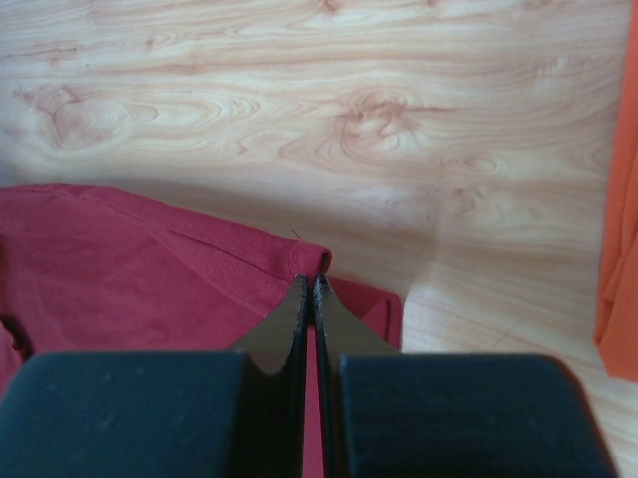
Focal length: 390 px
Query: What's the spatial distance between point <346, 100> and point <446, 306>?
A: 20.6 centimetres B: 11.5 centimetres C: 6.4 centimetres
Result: B
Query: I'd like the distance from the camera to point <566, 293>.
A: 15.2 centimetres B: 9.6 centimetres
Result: A
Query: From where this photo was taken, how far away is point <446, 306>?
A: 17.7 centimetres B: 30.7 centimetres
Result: A
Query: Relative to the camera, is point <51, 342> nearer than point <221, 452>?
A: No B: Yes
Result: A
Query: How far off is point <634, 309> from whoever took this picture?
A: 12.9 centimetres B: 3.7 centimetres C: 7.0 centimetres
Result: A
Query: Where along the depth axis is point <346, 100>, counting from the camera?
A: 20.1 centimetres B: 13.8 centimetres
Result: A
